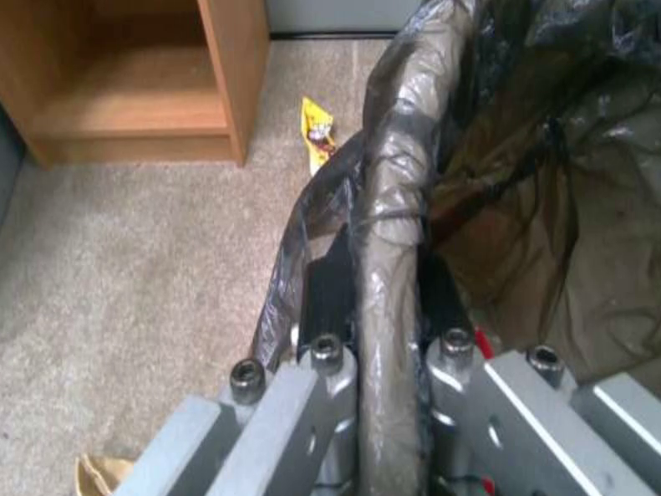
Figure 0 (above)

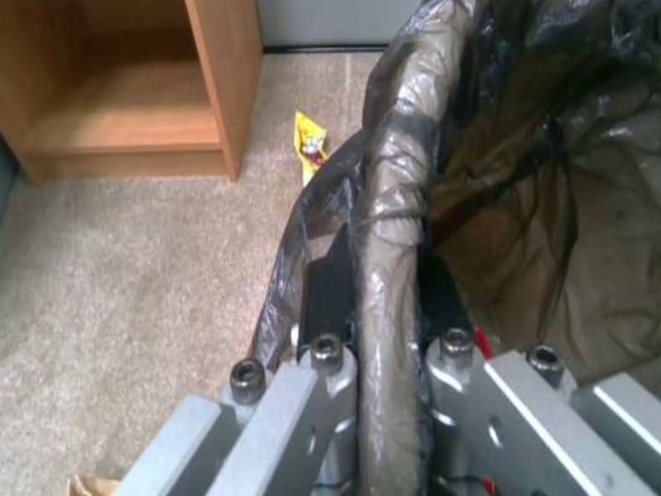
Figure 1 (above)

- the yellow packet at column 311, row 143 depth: 71 cm
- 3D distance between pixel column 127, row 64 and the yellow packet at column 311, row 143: 42 cm
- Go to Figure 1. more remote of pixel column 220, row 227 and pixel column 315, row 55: pixel column 315, row 55
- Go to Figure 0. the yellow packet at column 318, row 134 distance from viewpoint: 71 cm
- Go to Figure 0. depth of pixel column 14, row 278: 67 cm
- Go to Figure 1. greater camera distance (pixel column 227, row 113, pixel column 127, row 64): pixel column 127, row 64
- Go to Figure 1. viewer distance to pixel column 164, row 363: 59 cm
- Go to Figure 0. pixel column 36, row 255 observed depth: 68 cm
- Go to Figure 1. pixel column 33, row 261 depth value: 69 cm
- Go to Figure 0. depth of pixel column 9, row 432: 55 cm
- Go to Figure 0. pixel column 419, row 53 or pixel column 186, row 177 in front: pixel column 419, row 53
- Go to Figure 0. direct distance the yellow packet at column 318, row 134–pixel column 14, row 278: 53 cm
